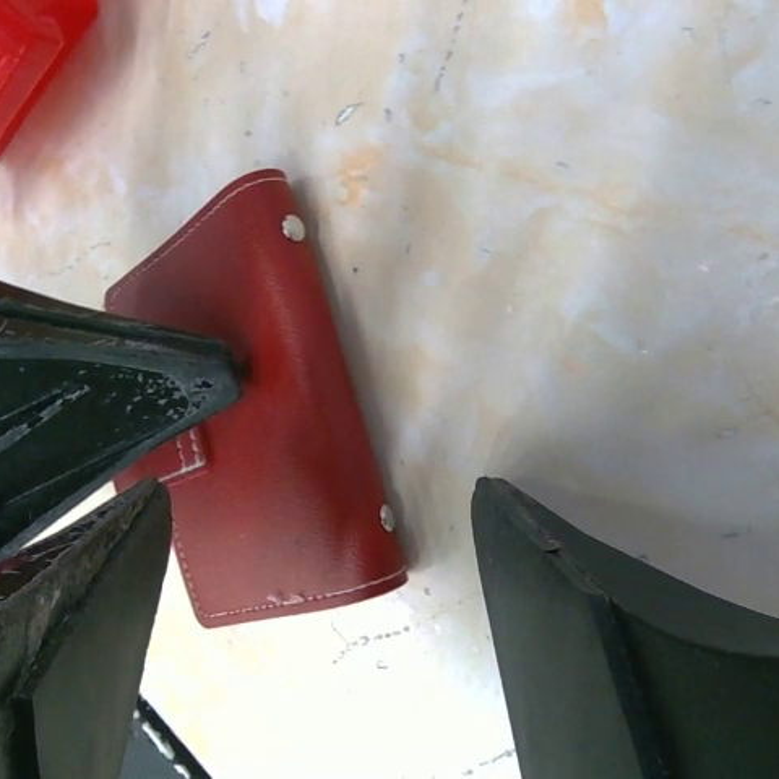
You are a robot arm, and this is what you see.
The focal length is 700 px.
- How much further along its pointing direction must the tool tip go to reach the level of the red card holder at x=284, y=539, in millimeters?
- 5 mm
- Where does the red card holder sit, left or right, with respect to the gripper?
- Left
